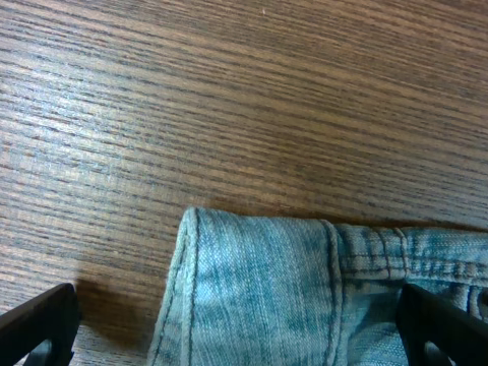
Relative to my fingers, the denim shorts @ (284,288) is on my right.
